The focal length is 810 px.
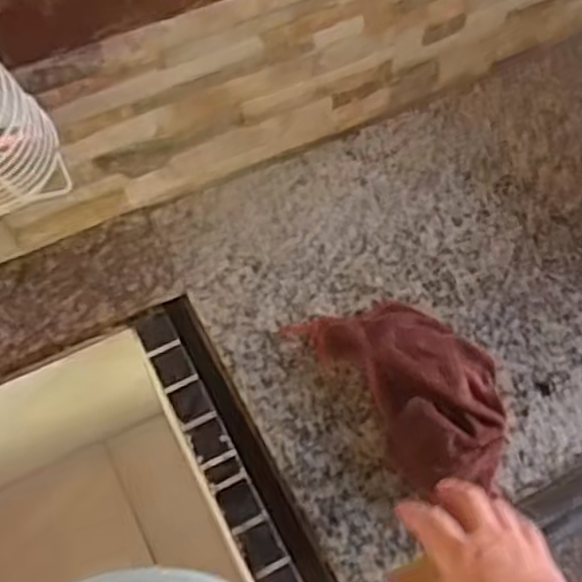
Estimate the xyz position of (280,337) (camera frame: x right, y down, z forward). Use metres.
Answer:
(-0.008, 0.043, 0.753)

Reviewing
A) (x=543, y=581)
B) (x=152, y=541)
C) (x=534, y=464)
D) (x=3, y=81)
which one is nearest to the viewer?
(x=543, y=581)

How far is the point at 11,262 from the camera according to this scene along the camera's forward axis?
802mm

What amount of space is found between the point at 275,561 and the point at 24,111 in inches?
15.24

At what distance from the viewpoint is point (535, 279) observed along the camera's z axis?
78.0 centimetres

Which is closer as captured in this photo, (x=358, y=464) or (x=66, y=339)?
(x=358, y=464)

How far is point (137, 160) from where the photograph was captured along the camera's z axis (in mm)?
775

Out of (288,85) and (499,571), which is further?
(288,85)

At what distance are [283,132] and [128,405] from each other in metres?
0.342

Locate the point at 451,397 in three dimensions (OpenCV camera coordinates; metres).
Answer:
(0.137, 0.091, 0.682)

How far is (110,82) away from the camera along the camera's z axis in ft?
2.250

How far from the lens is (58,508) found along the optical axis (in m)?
0.907

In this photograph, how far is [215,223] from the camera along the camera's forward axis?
2.704 feet

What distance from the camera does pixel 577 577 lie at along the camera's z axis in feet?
4.431

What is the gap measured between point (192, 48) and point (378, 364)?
31.2 centimetres

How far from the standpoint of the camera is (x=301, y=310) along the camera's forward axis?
76.9 centimetres

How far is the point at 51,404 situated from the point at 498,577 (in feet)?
1.749

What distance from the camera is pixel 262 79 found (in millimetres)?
765

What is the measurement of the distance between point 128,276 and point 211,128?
16.2 centimetres

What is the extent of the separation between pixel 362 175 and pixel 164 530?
0.432 meters

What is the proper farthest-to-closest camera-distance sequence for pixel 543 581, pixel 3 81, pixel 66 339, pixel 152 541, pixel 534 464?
pixel 152 541, pixel 66 339, pixel 534 464, pixel 3 81, pixel 543 581

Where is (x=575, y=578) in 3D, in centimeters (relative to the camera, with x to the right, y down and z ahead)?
(49.2, 49.7, 135.0)

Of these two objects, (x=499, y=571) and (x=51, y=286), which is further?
(x=51, y=286)
